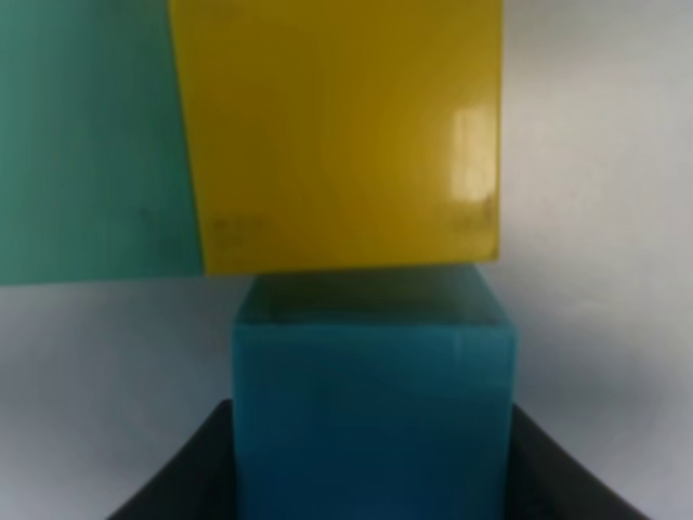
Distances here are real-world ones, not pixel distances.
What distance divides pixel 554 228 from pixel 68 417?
113 mm

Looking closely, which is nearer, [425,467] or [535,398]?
[425,467]

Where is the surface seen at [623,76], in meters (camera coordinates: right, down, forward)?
(0.051, -0.033, 0.123)

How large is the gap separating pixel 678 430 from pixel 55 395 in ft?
0.446

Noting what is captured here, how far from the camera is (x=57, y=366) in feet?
0.481

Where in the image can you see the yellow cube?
(336, 131)

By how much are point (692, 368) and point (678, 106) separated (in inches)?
2.12

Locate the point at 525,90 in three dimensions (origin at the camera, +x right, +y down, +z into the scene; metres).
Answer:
(0.034, -0.031, 0.124)

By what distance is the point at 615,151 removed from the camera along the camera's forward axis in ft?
0.416

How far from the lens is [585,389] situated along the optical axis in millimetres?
141

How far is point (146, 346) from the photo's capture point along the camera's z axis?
14.4 cm

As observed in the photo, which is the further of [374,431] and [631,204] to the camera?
[631,204]

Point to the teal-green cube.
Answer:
(88, 141)

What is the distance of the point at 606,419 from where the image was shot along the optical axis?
143 mm

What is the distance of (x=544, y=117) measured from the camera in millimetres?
126

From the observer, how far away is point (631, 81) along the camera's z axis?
0.124m

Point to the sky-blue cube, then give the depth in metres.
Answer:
(373, 417), 0.095 metres

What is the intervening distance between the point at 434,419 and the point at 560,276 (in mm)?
53

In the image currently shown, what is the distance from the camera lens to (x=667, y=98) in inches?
4.89

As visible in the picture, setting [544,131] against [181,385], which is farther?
[181,385]
